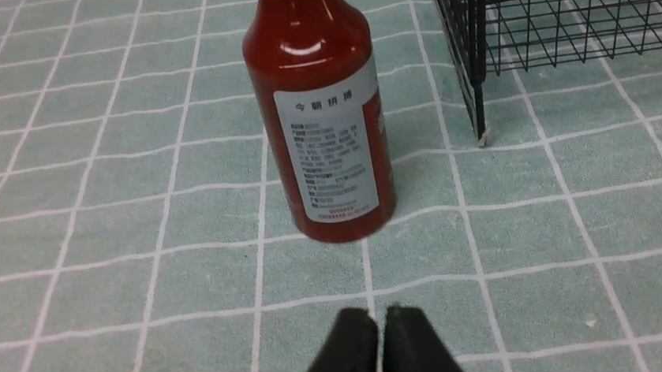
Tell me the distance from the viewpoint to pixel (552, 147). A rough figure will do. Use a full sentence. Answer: Pixel (552, 147) lies at roughly 14 in from the camera.
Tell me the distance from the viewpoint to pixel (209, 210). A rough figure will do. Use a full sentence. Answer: Pixel (209, 210) lies at roughly 14 in from the camera.
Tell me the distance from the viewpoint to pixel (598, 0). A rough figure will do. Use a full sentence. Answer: Pixel (598, 0) lies at roughly 17 in from the camera.
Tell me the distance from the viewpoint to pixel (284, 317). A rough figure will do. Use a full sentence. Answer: Pixel (284, 317) lies at roughly 12 in from the camera.
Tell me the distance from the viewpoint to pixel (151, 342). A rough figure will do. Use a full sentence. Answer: Pixel (151, 342) lies at roughly 12 in from the camera.
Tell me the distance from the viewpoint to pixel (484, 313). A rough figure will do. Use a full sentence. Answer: Pixel (484, 313) lies at roughly 11 in from the camera.
